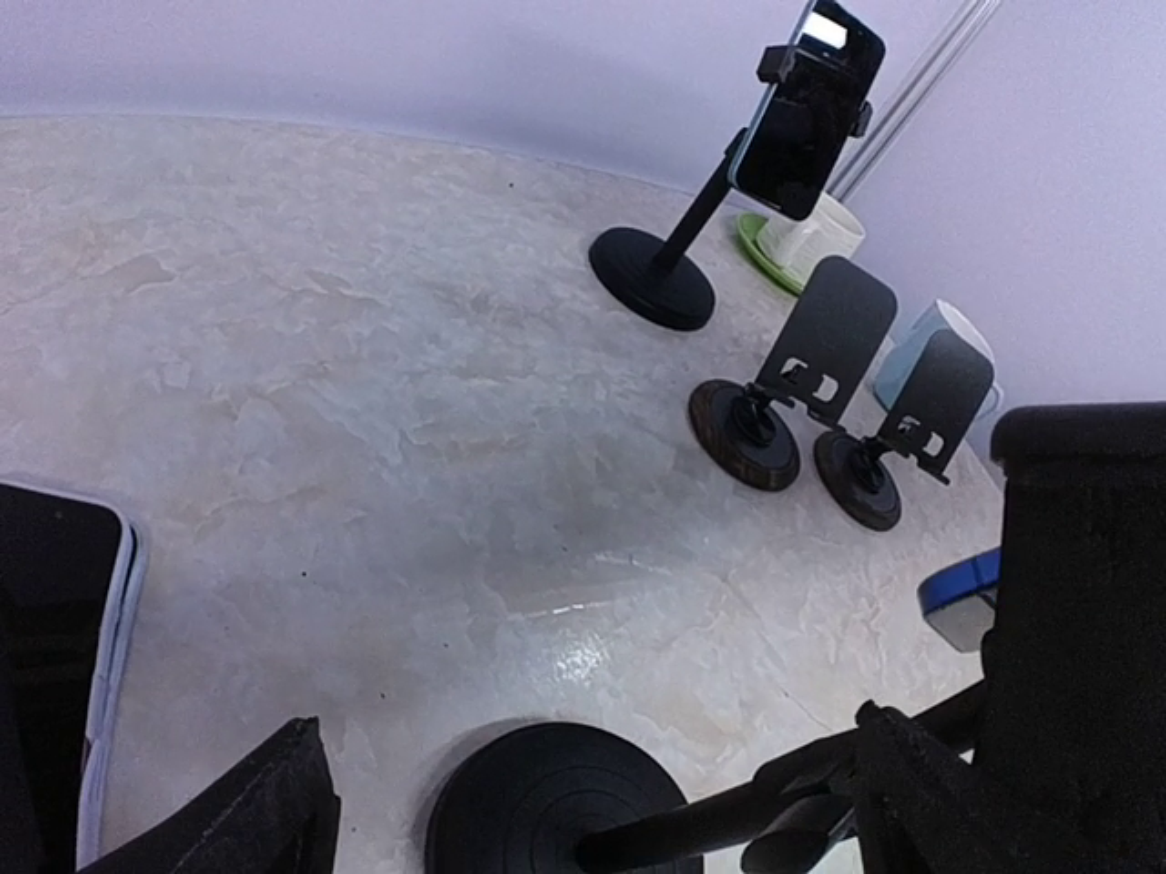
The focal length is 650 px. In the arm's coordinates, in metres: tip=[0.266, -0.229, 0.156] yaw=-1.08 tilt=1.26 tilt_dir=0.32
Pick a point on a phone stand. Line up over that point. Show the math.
Phone stand: at (549, 802)
Spot straight below the gripper: (393, 843)
Gap right in the image ≈ 0.055 m
Gap up in the image ≈ 0.022 m
Image right, in the arm's axes = (cos(yaw), sin(yaw)) = (cos(-1.08), sin(-1.08)) = (0.471, -0.882)
Image up, in the arm's axes = (-sin(yaw), cos(yaw)) = (0.882, 0.471)
Move = gap right * image right + gap up * image up = 0.055 * (0.471, -0.882) + 0.022 * (0.882, 0.471) = (0.045, -0.038) m
New position = tip + move = (0.266, -0.229) + (0.045, -0.038) = (0.311, -0.267) m
Length of the move = sqrt(0.045^2 + (-0.038)^2) = 0.059 m
Lined up before moving (within 0.02 m)? 0.059 >= 0.02, so no
